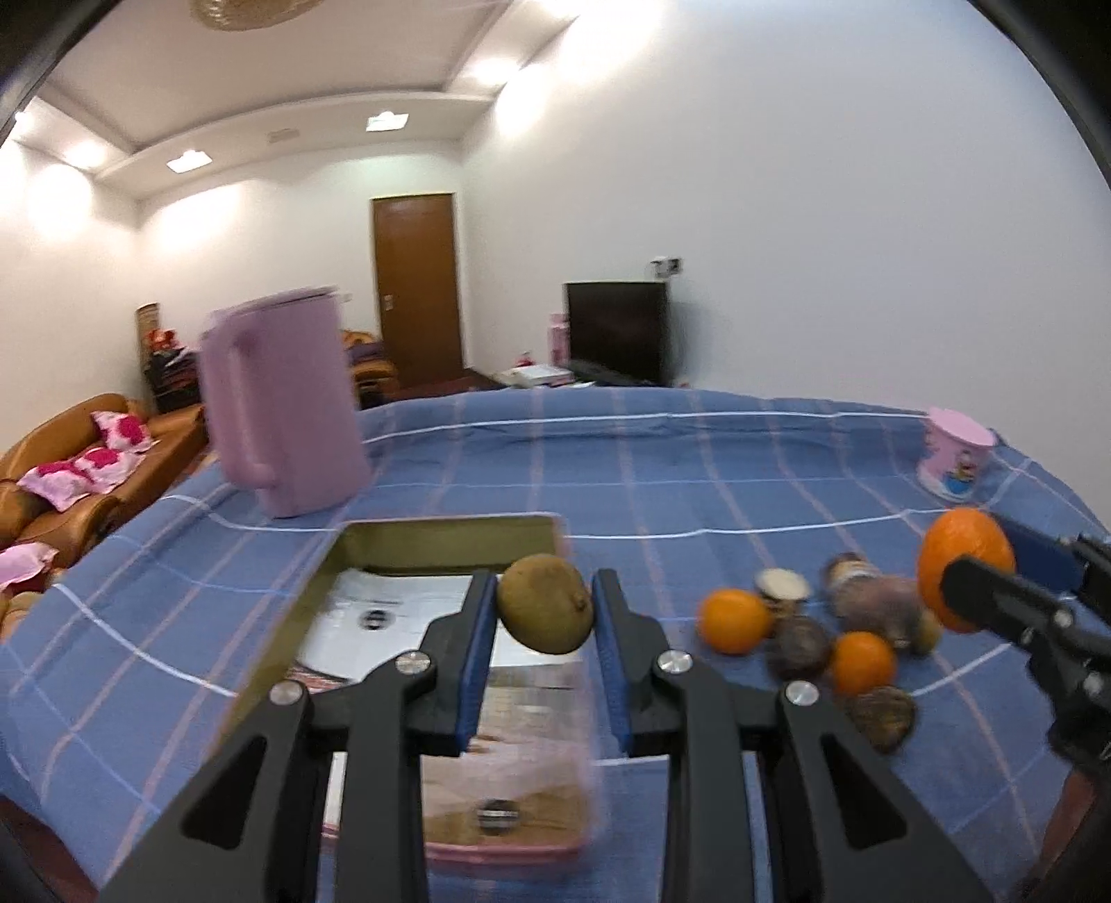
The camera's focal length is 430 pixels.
[request] Which has the larger distance to the camera, the blue checked cloth at (688, 493) or the brownish-green fruit at (546, 606)?
(1) the blue checked cloth
(2) the brownish-green fruit
[reply] (1) the blue checked cloth
